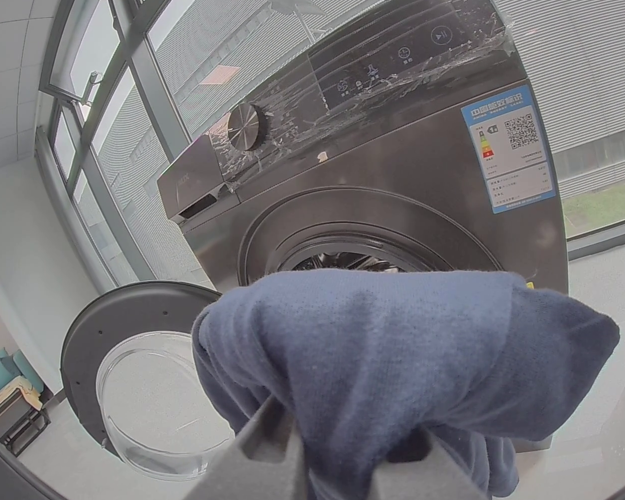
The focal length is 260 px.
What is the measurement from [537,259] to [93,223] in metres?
3.81

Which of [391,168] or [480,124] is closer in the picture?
[480,124]

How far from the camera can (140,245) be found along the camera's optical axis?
2.32 meters

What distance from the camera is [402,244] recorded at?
0.990 ft

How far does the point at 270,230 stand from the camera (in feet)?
1.27

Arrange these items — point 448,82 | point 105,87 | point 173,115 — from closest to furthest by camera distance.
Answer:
point 448,82, point 173,115, point 105,87

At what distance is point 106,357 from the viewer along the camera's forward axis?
385 mm

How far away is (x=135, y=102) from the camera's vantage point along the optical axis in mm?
1455

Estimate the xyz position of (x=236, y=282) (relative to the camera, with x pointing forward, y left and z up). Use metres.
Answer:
(0.491, 0.144, -0.063)

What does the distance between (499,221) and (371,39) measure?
0.22 metres

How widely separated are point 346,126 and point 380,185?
7.3cm

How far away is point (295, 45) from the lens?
90.7 centimetres

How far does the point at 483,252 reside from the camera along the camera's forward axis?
0.830ft

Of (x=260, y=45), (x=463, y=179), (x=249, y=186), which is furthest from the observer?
(x=260, y=45)

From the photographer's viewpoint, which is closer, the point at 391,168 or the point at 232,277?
the point at 391,168

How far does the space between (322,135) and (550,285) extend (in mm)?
310

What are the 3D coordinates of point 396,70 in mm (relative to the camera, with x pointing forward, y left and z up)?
(194, -75, 161)

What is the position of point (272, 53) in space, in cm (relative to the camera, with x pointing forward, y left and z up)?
(96.2, 19.1, 86.4)

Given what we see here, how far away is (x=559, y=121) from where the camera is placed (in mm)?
605

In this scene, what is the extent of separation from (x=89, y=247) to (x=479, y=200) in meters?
4.17

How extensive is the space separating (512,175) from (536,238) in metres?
0.07

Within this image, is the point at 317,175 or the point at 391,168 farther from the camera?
the point at 317,175

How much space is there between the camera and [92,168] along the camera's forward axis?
2.14m
